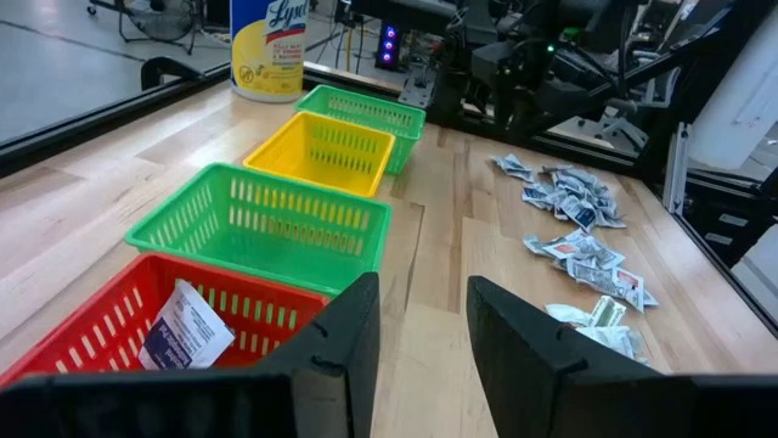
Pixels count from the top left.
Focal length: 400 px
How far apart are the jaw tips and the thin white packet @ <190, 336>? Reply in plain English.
6.6 inches from the fingertips.
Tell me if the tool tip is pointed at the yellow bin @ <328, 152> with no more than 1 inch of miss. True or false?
False
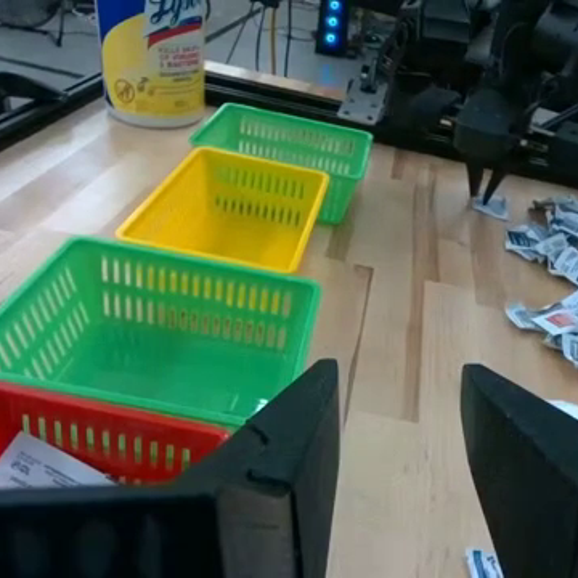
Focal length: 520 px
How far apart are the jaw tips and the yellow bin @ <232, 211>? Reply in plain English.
14.8 inches from the fingertips.
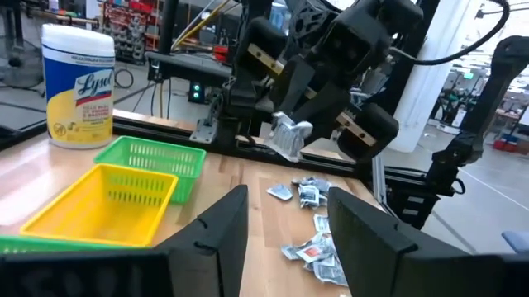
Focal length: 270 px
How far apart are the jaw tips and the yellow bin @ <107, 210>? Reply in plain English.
14.1 inches from the fingertips.
